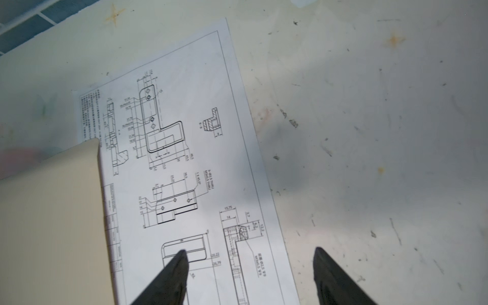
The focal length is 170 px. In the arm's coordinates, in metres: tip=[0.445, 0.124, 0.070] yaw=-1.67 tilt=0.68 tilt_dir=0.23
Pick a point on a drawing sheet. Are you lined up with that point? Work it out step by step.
Drawing sheet: pixel (184, 158)
Spot straight below the gripper: (261, 233)
Offset right in the picture ≈ -0.076 m
Offset up in the picture ≈ 0.063 m
Picture right, in the arm's axes = (cos(yaw), sin(yaw)) = (cos(-1.67), sin(-1.67)) = (-0.099, -0.995)
Picture up, in the arm's axes = (-sin(yaw), cos(yaw)) = (0.995, -0.099)
Move = offset right × picture right + offset up × picture up = -0.076 × (-0.099, -0.995) + 0.063 × (0.995, -0.099) = (0.070, 0.069) m
New position = tip + move = (0.445, 0.124) + (0.070, 0.069) = (0.515, 0.193) m
Distance to move = √(0.070² + 0.069²) = 0.098 m
Lined up (within 0.02 m)? 0.098 ≥ 0.02, so no
